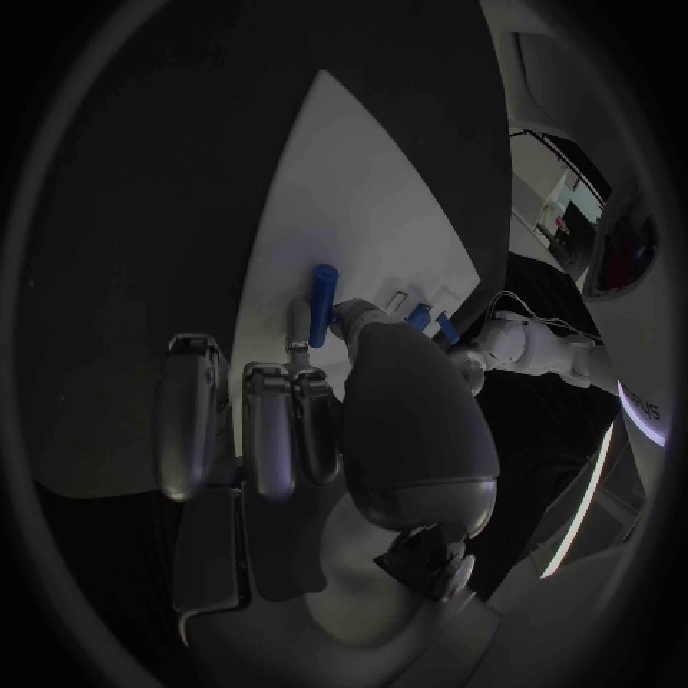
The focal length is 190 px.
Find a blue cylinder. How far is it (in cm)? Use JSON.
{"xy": [326, 278], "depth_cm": 10.7}
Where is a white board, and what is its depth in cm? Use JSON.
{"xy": [343, 194], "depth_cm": 8.7}
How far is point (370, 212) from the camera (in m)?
0.103
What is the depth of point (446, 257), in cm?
18.4
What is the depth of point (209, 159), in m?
0.050
